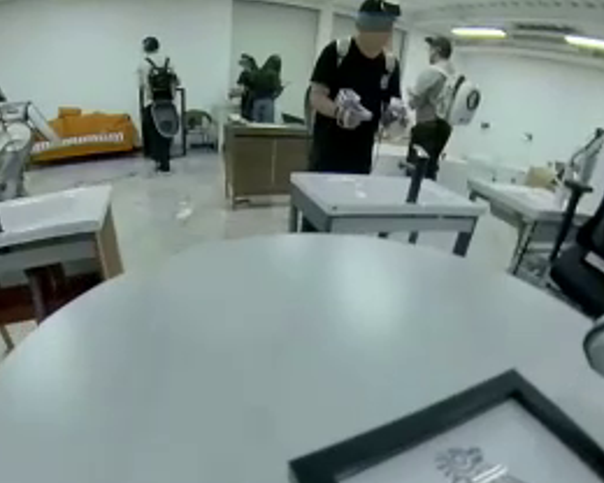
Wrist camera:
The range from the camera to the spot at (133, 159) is 5.19 m.
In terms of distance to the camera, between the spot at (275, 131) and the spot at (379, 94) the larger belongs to the spot at (275, 131).
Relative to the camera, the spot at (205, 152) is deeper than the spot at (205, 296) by 5.58 m.
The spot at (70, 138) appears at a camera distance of 4.93 m.
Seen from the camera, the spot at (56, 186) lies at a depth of 3.87 m.
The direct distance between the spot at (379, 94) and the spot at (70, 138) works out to 5.04 m.
